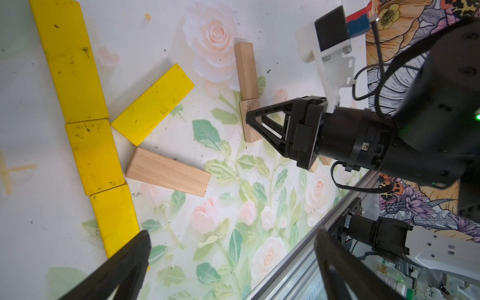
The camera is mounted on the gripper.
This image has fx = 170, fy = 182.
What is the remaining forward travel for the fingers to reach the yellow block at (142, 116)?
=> 10.0cm.
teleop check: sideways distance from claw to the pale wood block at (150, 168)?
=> Roughly 8.6cm left for the pale wood block at (150, 168).
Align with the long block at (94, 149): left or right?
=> That's left.
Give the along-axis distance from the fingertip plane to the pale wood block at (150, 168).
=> Looks like 8.3cm.
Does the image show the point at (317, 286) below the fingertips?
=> Yes.
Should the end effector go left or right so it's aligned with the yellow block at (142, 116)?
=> From what I can see, left.
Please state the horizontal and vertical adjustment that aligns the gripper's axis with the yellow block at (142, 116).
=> The in-plane displacement from the gripper axis to the yellow block at (142, 116) amounts to 9.1cm left and 3.7cm up.
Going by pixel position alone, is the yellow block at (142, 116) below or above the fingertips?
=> In the photo, the yellow block at (142, 116) is above the fingertips.
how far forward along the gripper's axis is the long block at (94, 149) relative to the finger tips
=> 6.7cm ahead.
